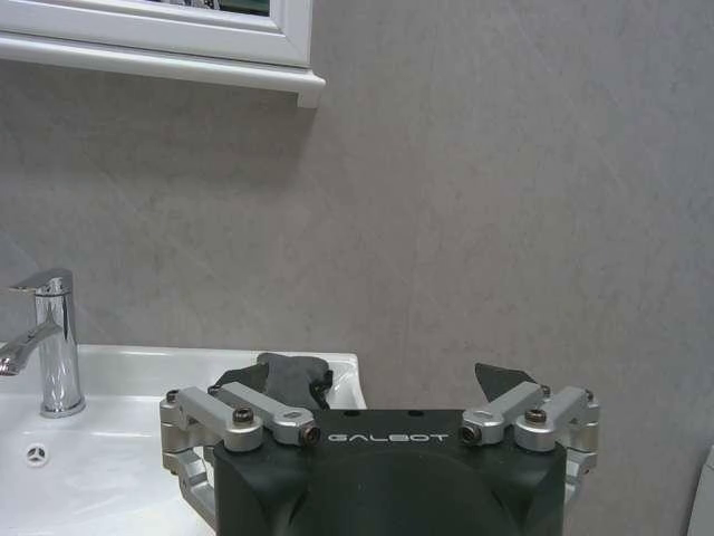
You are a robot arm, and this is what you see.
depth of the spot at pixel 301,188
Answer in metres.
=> About 0.627 metres from the camera.
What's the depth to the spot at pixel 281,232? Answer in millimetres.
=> Its depth is about 636 millimetres.
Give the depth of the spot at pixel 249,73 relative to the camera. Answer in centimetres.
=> Roughly 48.7 centimetres.
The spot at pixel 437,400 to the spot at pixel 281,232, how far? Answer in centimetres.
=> I'd say 37.8 centimetres.
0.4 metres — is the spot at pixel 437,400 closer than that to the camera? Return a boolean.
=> false
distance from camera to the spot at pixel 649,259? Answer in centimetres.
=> Close to 72.0 centimetres.
